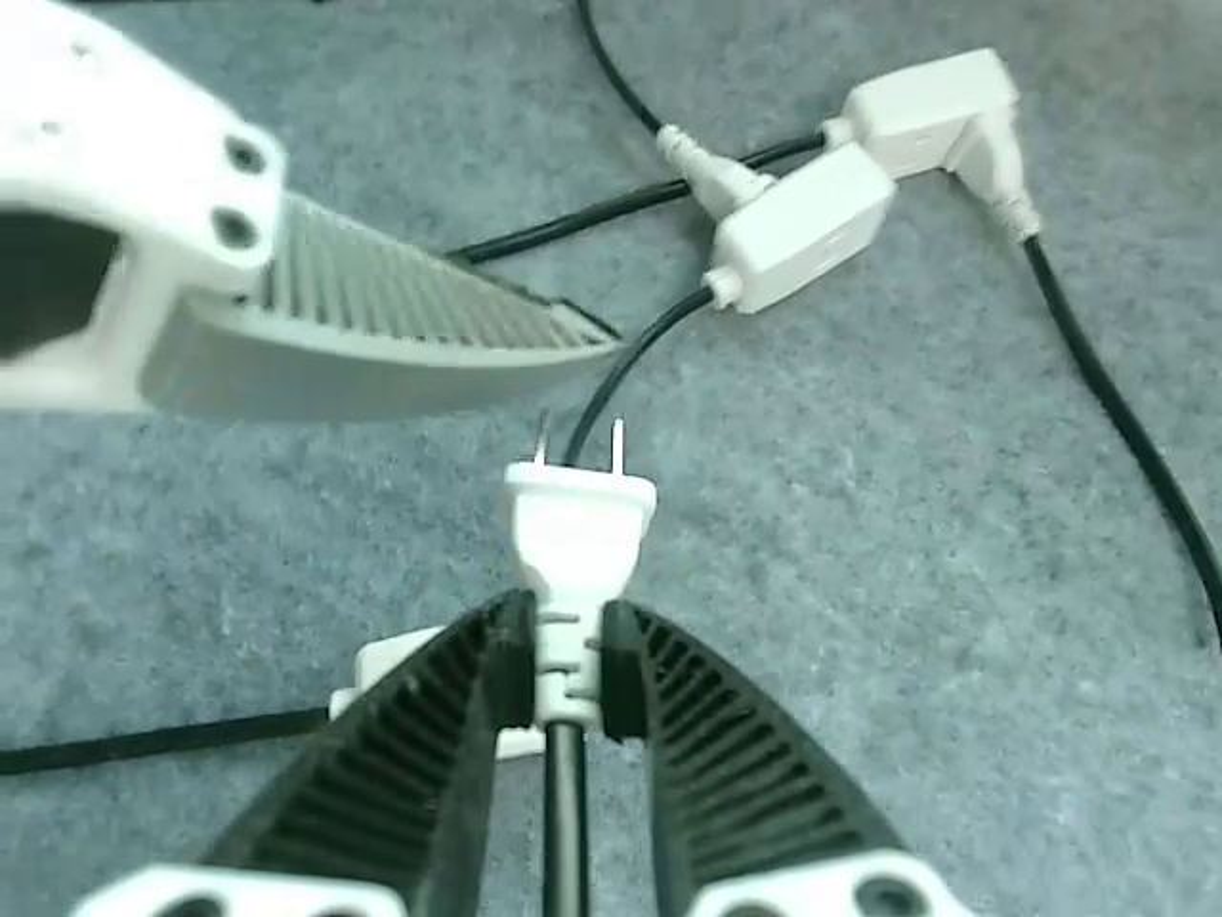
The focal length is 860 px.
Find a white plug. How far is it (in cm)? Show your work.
Position in the image: (821, 214)
Edge pixels: (708, 285), (886, 174)
Apparent span = √((886 - 708)² + (285 - 174)²) = 210 px
Physical span ≈ 5.6 cm
Distance from the camera = focal length · physical span / apparent span = 860 · 5.6 / 210 = 22.9 cm
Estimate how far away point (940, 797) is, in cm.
19.9
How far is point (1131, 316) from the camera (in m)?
0.258
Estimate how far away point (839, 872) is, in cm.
7.6
